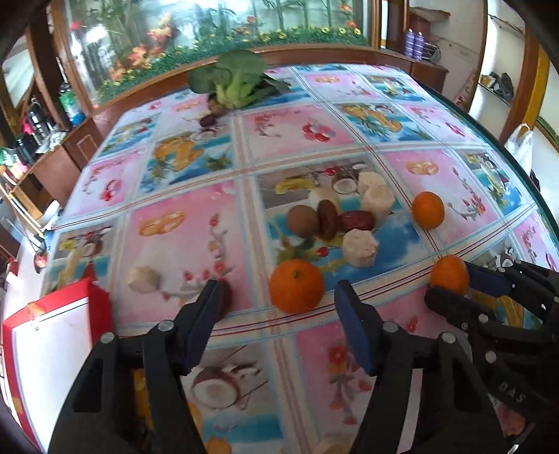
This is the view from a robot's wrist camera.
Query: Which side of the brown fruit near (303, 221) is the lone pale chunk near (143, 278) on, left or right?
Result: left
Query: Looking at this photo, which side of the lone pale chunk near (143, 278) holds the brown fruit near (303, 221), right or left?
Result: right
